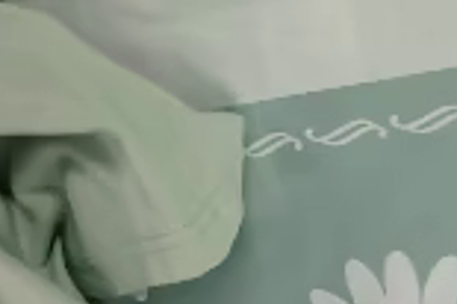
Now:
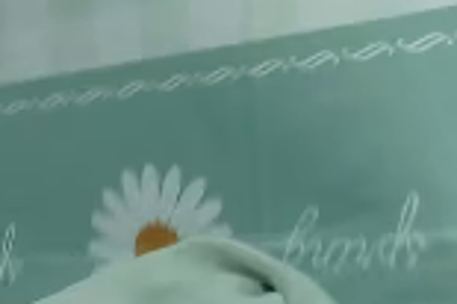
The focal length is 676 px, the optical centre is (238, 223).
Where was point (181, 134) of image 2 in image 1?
out of view
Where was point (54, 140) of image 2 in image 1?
out of view
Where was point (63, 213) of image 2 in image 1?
out of view
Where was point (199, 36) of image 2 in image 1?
out of view
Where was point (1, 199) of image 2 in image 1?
out of view
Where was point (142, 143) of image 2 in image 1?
out of view
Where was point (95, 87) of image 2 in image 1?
out of view
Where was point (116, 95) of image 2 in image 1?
out of view
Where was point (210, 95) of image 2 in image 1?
out of view
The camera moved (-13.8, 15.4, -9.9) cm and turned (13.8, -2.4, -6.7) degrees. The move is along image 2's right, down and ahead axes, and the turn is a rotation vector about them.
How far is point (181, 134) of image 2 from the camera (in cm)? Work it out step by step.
Match in image 1: out of view, so can't triangulate
Depth by eye: about 48.1 cm
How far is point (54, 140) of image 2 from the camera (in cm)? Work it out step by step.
Match in image 1: out of view, so can't triangulate
Depth by eye: about 51.7 cm
